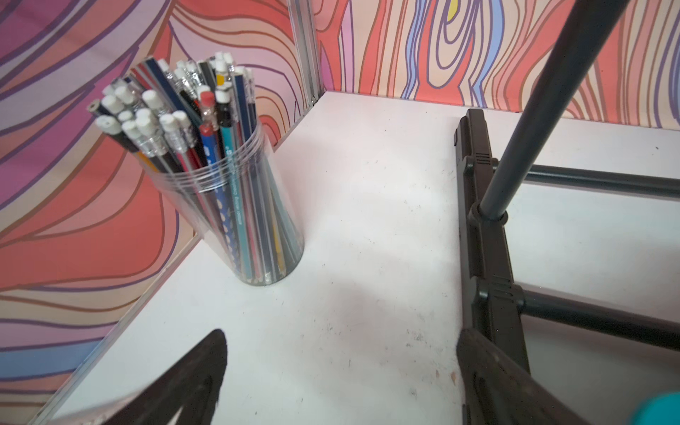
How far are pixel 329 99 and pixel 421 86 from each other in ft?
0.610

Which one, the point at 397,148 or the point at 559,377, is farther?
the point at 397,148

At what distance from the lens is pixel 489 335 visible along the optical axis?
0.588 ft

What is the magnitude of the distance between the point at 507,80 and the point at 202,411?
551 mm

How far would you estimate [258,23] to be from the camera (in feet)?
1.256

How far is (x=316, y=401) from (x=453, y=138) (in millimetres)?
369

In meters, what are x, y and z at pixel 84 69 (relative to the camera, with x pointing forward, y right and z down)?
(0.216, -0.234, -0.120)

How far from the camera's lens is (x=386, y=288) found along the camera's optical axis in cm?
24.0

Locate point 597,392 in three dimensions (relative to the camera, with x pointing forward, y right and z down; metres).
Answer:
(0.178, 0.192, 0.128)

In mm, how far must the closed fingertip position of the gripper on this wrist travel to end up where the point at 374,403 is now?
132

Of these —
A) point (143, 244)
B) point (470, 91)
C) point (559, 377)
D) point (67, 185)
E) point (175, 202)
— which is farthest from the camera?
point (470, 91)

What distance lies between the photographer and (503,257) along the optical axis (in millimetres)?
211

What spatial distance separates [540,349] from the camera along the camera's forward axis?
0.647 ft

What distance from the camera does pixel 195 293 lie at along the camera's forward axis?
254 millimetres

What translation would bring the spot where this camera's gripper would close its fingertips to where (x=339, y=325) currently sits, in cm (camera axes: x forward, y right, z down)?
(12.8, -0.2, 5.1)

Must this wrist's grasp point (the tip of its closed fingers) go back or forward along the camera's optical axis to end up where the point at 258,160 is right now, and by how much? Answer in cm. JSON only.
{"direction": "forward", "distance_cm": 7.7}

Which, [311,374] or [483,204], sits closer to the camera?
[311,374]

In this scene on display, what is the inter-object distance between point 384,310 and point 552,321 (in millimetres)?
145

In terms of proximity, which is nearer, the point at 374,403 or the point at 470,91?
the point at 374,403

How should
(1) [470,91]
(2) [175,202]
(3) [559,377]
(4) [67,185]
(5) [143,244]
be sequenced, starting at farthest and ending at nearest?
(1) [470,91] > (5) [143,244] > (4) [67,185] > (3) [559,377] > (2) [175,202]

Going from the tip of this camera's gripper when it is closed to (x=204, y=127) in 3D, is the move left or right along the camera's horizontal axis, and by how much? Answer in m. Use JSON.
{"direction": "left", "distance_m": 0.075}

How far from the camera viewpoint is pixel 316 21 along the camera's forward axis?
1.534 ft

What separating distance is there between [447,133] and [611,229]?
0.224 meters

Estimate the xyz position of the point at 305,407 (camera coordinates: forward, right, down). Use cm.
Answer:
(18.8, -2.8, 14.7)

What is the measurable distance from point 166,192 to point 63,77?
166mm

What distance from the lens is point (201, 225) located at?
0.184 metres

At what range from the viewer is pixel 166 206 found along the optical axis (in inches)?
12.23
